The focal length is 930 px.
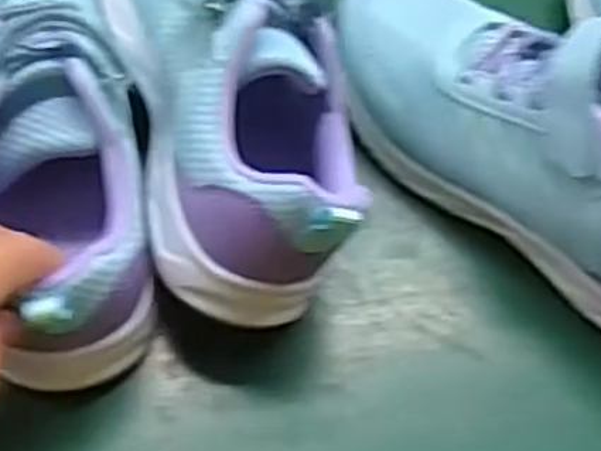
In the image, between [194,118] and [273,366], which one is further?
[273,366]

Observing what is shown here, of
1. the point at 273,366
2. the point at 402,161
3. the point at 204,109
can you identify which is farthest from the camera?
the point at 402,161

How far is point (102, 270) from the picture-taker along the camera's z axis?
34.1cm

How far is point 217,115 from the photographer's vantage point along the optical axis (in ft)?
1.197

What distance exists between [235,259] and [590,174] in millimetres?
150

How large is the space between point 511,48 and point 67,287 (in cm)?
23.1

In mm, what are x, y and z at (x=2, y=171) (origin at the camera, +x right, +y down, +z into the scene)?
(-123, -22, 375)

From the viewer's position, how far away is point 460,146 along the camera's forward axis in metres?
0.429

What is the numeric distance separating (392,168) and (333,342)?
0.094 m

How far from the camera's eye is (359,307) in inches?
16.67

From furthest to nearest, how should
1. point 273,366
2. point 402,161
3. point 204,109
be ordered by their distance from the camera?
1. point 402,161
2. point 273,366
3. point 204,109

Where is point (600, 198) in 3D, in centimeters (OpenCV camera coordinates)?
(12.3, -1.1, 39.1)

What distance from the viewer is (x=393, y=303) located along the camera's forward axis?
1.399 feet

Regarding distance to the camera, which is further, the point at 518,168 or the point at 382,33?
the point at 382,33

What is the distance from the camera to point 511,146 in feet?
1.349

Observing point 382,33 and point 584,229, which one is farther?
point 382,33

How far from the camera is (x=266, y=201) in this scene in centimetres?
34.8

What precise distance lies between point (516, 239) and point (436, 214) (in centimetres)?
4.0

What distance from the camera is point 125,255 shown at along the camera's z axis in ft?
1.170

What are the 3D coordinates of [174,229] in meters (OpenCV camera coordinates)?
(-0.052, 0.002, 0.378)

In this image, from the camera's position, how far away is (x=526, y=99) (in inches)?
16.11

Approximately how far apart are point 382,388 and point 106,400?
118 millimetres

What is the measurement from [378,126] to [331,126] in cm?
6.0
